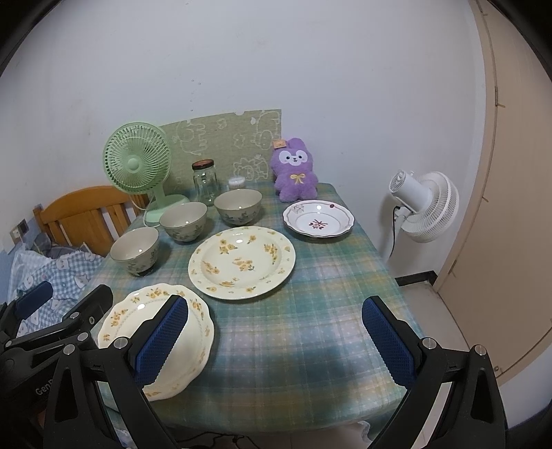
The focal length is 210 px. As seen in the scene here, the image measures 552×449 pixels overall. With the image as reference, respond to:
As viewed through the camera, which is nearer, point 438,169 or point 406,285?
point 438,169

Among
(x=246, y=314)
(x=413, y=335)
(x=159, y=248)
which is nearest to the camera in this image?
(x=413, y=335)

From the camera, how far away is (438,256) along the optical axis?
1068mm

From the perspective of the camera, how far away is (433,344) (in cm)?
6.1

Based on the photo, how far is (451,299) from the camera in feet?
3.13

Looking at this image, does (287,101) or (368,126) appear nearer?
(287,101)

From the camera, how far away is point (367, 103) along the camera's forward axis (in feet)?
1.97

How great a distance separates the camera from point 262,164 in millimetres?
729

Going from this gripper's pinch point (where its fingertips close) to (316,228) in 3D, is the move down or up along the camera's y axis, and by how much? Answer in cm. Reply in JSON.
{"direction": "up", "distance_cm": 5.8}

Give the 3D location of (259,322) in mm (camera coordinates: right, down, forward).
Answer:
(-23, 134, 314)

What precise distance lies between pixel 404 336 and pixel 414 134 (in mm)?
911

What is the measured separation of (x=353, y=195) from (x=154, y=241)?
2.401 ft

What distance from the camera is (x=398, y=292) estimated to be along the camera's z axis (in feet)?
1.10

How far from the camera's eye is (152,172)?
48.7cm

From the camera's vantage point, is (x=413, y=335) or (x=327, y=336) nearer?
(x=413, y=335)

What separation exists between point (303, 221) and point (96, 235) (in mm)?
1009

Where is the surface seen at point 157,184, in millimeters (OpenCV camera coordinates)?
(-338, -151, 536)

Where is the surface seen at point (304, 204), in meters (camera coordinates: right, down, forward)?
(0.080, -0.086, 0.569)

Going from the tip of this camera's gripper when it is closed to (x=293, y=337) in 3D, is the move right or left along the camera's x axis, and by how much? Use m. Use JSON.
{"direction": "right", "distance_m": 0.027}

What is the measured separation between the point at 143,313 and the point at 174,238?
8.04 inches

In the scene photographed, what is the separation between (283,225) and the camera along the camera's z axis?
539 mm

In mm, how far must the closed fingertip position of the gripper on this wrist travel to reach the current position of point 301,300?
232

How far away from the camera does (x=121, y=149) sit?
422 mm

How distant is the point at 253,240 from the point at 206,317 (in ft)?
0.69

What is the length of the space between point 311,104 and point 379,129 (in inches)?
11.05

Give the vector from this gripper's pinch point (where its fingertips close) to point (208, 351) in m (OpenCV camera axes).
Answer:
(-0.087, 0.112, 0.110)

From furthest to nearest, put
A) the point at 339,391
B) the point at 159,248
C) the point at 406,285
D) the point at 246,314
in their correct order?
1. the point at 406,285
2. the point at 159,248
3. the point at 246,314
4. the point at 339,391
